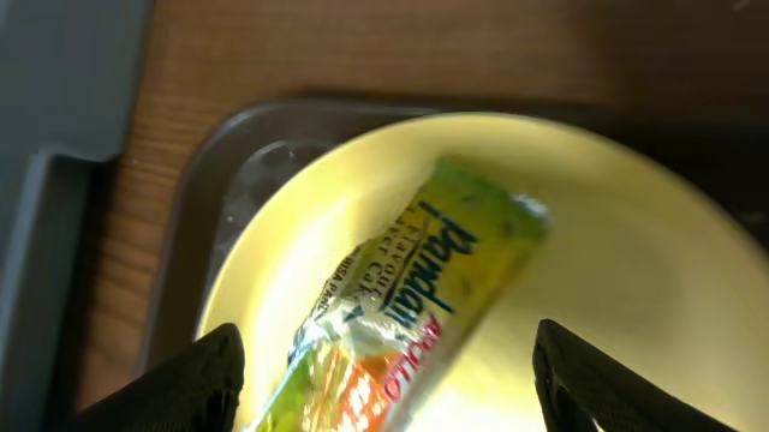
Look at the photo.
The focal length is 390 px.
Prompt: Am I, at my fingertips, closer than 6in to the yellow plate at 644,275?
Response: Yes

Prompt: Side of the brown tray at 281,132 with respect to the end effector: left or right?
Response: I'd say left.

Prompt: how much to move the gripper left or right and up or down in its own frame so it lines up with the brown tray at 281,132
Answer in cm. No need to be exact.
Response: Move the gripper 4cm left and 3cm up.

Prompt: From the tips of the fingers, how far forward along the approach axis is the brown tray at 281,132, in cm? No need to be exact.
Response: Estimated 10cm.

